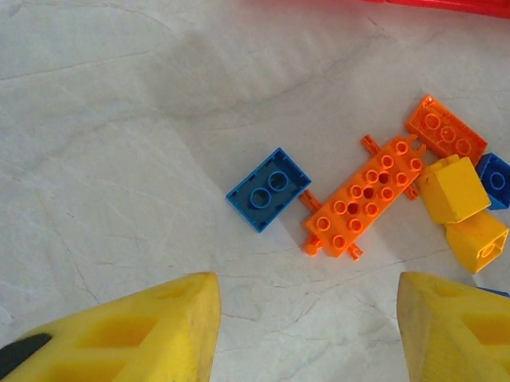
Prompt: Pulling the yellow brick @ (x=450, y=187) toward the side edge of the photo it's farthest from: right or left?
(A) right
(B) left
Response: B

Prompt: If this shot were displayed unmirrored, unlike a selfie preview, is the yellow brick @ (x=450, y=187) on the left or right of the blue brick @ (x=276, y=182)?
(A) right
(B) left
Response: A

